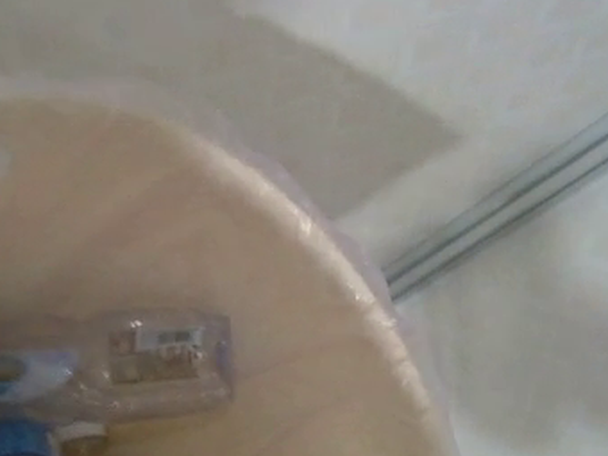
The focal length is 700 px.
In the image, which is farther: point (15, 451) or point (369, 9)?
point (369, 9)

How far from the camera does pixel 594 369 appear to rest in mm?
632

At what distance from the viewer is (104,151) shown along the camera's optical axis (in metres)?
0.293

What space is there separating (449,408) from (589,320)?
0.558ft

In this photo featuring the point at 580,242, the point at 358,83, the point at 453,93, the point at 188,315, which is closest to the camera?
the point at 188,315

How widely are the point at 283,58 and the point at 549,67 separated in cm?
22.1

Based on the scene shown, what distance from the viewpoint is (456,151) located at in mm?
610

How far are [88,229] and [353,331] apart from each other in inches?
5.36

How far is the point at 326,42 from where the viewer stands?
44.4cm

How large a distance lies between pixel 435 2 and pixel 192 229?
0.712ft

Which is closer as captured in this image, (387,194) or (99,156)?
(99,156)

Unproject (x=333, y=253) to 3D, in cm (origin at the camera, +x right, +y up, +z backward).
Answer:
(1.4, -1.2, -33.4)

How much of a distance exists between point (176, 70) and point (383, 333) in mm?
207

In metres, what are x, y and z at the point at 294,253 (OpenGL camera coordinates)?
(-0.005, -0.012, -0.339)

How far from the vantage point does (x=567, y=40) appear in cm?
52.2

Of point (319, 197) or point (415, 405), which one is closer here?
point (415, 405)

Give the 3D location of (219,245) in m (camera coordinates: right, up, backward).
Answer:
(-0.042, -0.009, -0.346)

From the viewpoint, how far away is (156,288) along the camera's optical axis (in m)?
0.362

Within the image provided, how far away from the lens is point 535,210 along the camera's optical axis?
2.271ft

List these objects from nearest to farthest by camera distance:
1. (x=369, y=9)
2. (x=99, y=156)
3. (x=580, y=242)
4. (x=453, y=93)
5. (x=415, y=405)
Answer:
(x=99, y=156) → (x=415, y=405) → (x=369, y=9) → (x=453, y=93) → (x=580, y=242)

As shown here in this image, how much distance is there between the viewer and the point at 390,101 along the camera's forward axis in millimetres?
518

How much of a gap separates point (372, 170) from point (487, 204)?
0.170 m

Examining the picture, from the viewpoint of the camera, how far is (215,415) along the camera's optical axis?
37.7 centimetres
